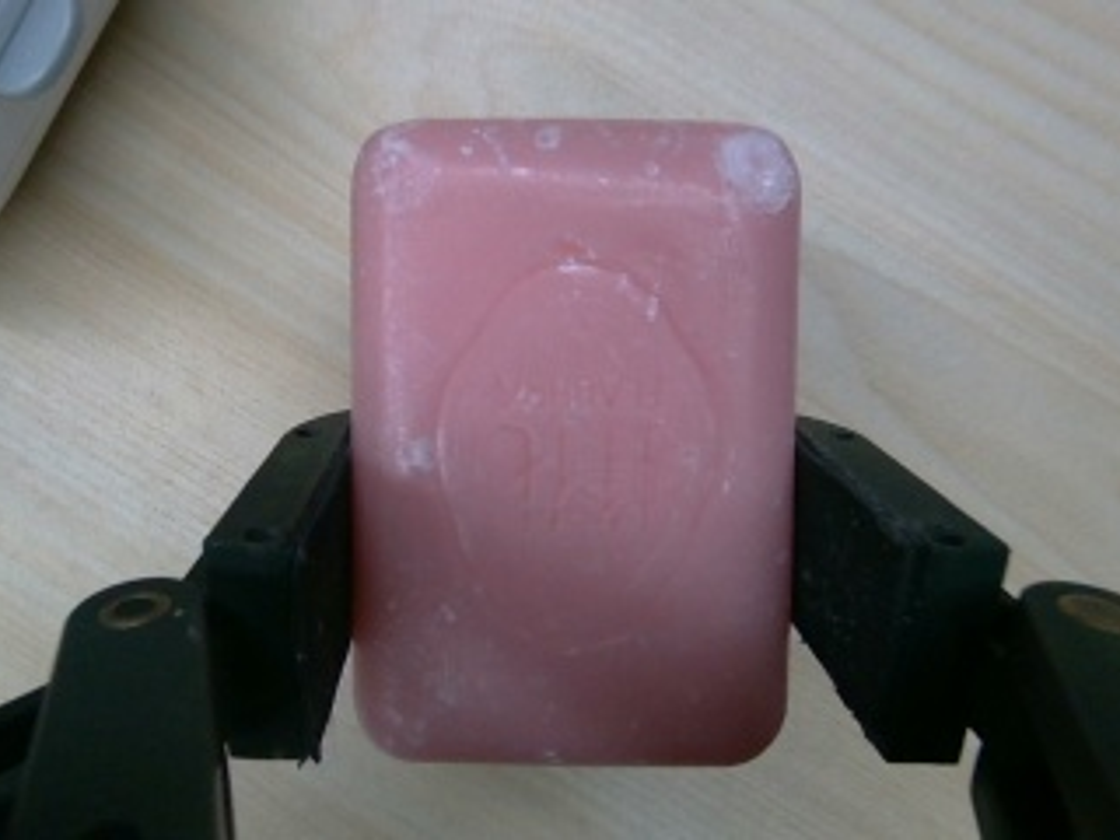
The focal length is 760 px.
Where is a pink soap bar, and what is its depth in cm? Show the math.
Position in the image: (575, 257)
Edges: (575, 124), (575, 761)
Size in the image = 761 - 124 = 637 px
Physical size ≈ 7.3 cm
Distance = focal length × physical size / size in the image = 760 × 7.3 / 637 = 8.7 cm
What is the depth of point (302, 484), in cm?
8.2
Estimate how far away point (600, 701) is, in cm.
8.7
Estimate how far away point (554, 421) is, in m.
0.085
